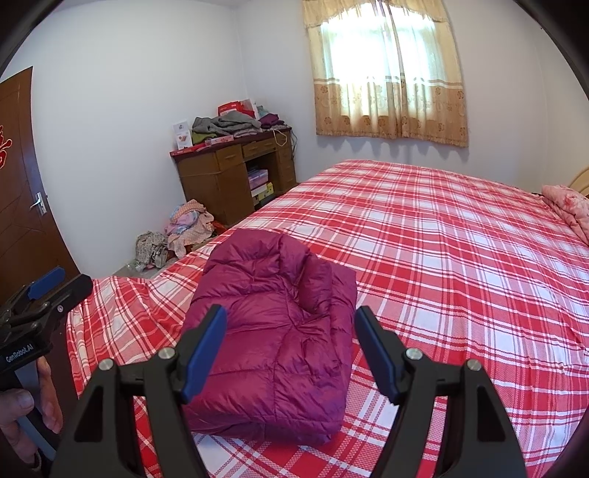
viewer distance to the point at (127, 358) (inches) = 10.8
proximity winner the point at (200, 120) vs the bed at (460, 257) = bed at (460, 257)
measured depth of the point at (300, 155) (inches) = 91.1
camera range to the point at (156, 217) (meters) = 1.698
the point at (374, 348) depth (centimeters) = 8.2
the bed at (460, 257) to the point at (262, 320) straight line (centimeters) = 43.5
